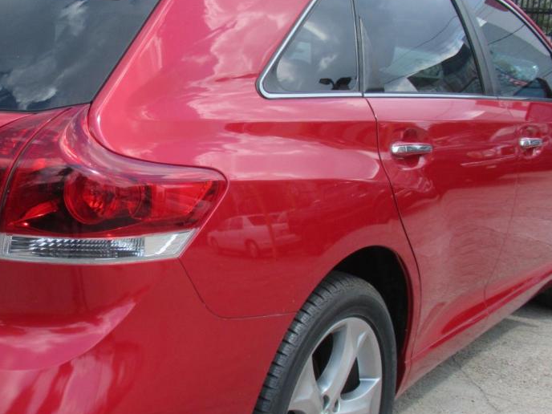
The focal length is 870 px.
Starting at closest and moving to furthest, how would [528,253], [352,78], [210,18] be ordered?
[210,18] → [352,78] → [528,253]

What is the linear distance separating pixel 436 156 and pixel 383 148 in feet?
1.07

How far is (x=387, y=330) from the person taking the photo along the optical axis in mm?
2565

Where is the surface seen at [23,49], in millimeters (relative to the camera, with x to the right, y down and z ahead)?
(-567, -356, 1909)

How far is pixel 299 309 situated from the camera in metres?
2.12

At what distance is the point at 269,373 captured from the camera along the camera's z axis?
2.06m

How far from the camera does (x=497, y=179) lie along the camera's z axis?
3187mm

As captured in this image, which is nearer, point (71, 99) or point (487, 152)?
point (71, 99)

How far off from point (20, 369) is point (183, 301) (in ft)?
1.17

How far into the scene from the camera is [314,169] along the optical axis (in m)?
2.15

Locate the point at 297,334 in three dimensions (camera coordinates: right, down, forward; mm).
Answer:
(49, 306, 2112)

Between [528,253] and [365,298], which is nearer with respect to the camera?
[365,298]

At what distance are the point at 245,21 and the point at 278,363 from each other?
0.84 m

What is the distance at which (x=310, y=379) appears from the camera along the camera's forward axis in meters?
2.25

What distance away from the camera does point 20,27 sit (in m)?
1.95

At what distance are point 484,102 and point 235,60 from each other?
1.38m

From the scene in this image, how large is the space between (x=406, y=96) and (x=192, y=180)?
42.6 inches

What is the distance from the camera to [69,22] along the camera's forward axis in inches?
76.8

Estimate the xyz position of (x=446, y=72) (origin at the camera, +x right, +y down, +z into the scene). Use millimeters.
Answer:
(570, -455, 3042)

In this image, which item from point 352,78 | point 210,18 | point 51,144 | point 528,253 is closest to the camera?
point 51,144

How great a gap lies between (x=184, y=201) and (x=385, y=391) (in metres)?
1.13

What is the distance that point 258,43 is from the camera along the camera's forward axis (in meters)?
2.17

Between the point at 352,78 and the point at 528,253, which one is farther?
the point at 528,253
